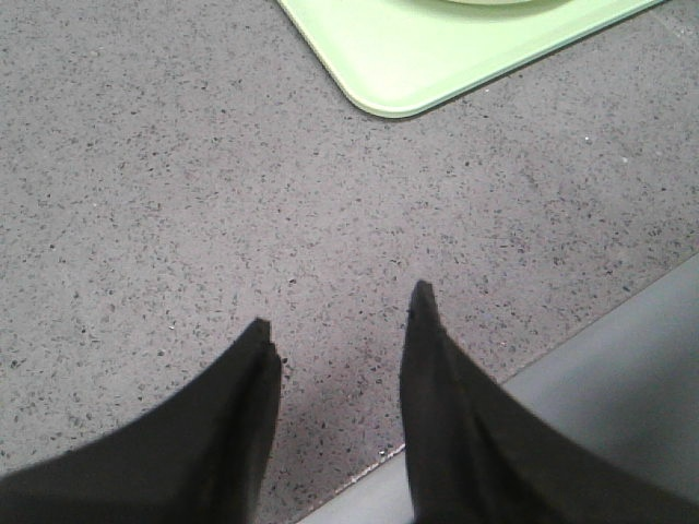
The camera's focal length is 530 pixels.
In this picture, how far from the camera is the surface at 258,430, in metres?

That's 0.096 metres.

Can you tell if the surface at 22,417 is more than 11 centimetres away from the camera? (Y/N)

Y

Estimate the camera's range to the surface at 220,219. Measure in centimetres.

Maybe 29.6 centimetres.

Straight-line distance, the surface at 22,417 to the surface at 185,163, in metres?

roughly 0.151 metres

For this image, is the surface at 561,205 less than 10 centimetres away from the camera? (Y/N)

N

